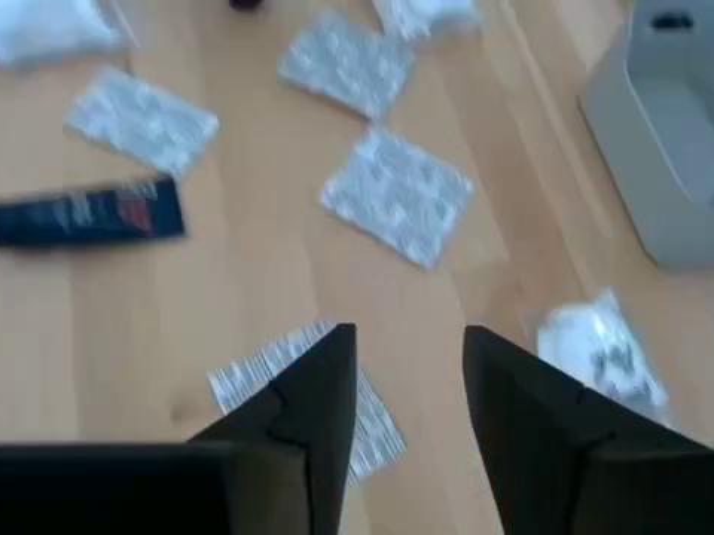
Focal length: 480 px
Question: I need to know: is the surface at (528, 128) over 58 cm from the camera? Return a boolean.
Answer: false

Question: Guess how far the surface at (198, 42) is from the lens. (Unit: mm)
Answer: about 371 mm

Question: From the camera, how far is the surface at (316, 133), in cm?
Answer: about 35.6 cm

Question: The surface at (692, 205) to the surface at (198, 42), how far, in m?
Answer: about 0.371 m

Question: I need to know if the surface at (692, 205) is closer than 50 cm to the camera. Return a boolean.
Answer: true

